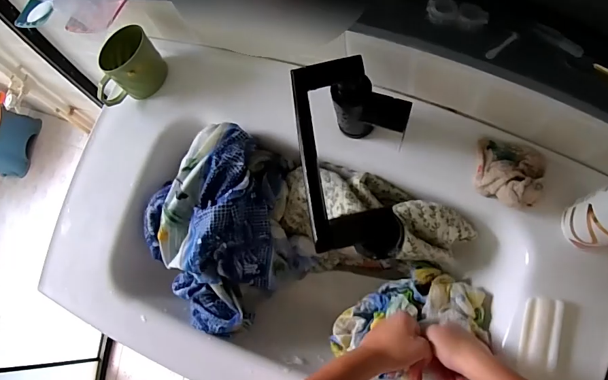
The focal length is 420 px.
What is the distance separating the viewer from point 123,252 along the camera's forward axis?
60.5 centimetres

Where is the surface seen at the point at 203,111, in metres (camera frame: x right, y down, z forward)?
(-0.161, -0.123, 0.634)

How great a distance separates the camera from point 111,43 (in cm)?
61.1

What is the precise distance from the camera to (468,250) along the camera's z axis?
57.6 centimetres

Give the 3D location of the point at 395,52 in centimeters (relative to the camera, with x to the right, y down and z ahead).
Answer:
(10.8, -18.0, 51.0)

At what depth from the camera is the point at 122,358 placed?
4.772 ft

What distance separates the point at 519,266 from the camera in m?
0.503

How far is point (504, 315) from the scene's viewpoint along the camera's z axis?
19.53 inches

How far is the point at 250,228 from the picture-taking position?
56.3cm

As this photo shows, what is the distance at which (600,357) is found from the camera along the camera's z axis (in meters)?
0.413

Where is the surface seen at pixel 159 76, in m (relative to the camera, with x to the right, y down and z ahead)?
(-0.249, -0.192, 0.654)

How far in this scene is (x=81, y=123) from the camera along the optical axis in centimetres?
147.6
